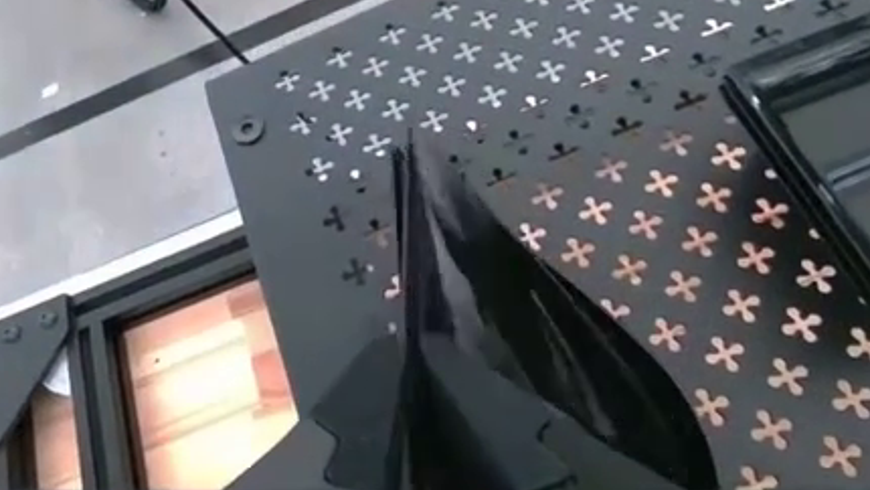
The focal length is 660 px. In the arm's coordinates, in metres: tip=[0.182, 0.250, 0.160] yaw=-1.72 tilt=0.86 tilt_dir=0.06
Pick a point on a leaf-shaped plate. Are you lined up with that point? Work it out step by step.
Leaf-shaped plate: at (551, 351)
Where the gripper would land if lowered vertically: (439, 420)
Offset right in the picture ≈ 0.024 m
Offset up in the picture ≈ 0.008 m
Picture right, in the arm's axes = (cos(yaw), sin(yaw)) = (cos(-1.72), sin(-1.72)) = (-0.149, -0.989)
Picture up, in the arm's axes = (-sin(yaw), cos(yaw)) = (0.989, -0.149)
Move = offset right · picture right + offset up · picture up = 0.024 · (-0.149, -0.989) + 0.008 · (0.989, -0.149) = (0.004, -0.025) m
New position = tip + move = (0.182, 0.250) + (0.004, -0.025) = (0.186, 0.225) m
Length of the move = √(0.004² + (-0.025)²) = 0.025 m
Lined up (within 0.02 m)? 0.025 ≥ 0.02, so no
